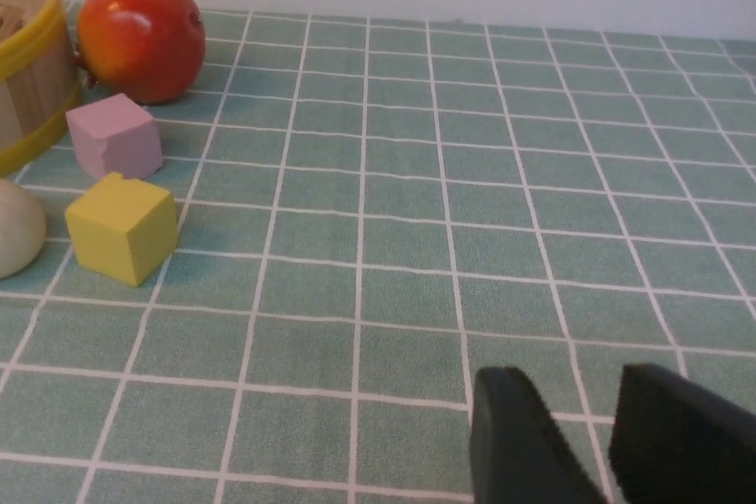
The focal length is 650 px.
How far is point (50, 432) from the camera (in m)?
0.25
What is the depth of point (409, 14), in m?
0.53
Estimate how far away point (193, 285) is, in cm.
31.1
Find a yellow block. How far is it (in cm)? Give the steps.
Position in the image: (121, 217)
Edge pixels: (69, 206), (175, 248)
Size in pixels = √((175 − 69)² + (248 − 206)²) = 114 px
Real size ≈ 5.3 cm
Depth = focal length × real size / size in pixels = 650 × 5.3 / 114 = 30.2 cm
